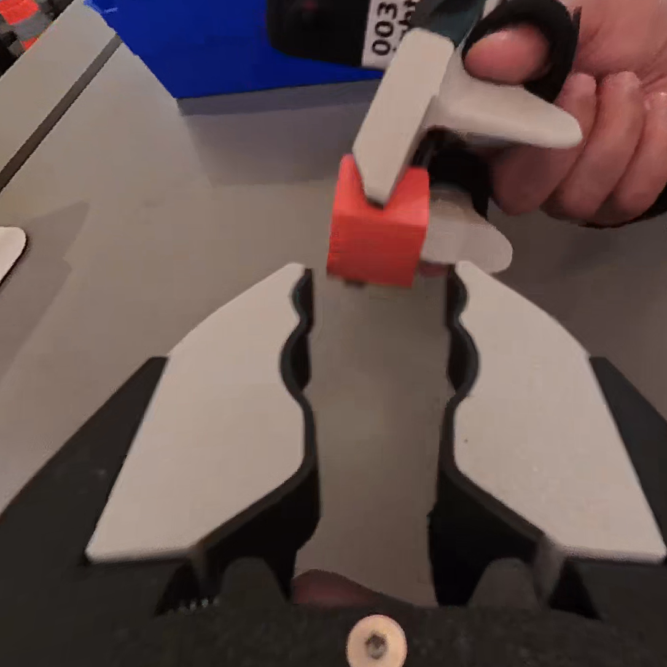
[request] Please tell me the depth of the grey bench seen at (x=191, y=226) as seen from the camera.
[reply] 38.9 centimeters.
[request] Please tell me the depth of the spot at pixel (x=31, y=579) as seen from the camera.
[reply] 6.5 centimeters.
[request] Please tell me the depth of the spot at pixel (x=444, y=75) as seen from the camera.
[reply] 13.0 centimeters.
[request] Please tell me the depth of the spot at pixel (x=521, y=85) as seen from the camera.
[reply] 15.0 centimeters.
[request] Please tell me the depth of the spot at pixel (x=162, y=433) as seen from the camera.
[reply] 8.1 centimeters.
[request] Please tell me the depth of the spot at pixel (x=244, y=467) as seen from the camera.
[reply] 7.5 centimeters.
